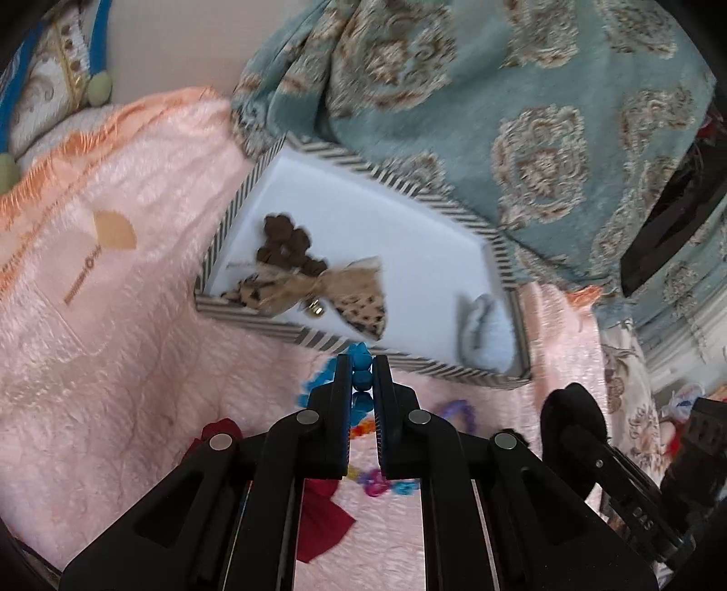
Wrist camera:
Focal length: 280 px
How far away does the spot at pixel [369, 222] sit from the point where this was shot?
12.1 inches.
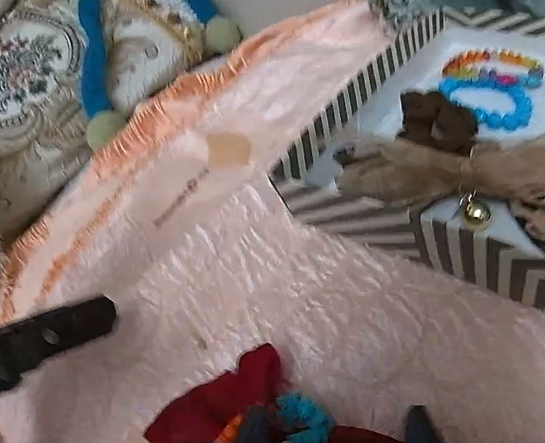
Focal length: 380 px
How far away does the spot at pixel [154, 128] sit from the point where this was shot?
16.4 inches.
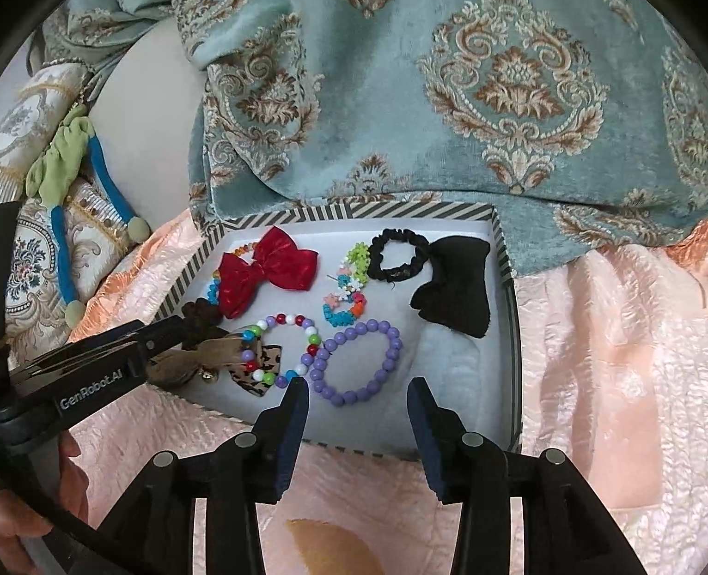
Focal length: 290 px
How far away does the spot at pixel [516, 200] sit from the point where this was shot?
10.5 inches.
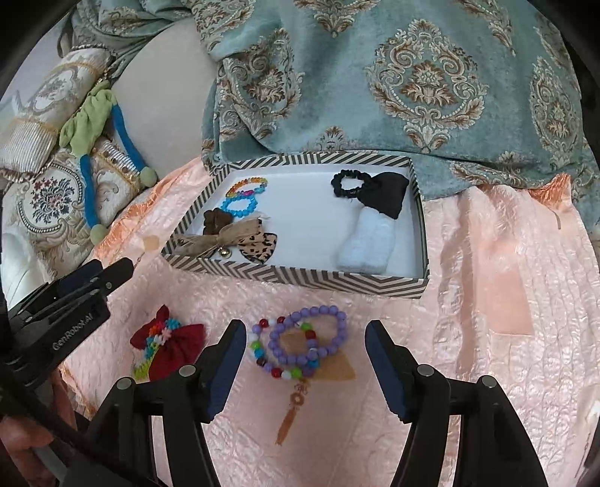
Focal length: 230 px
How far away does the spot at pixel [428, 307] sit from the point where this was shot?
7.8 inches.
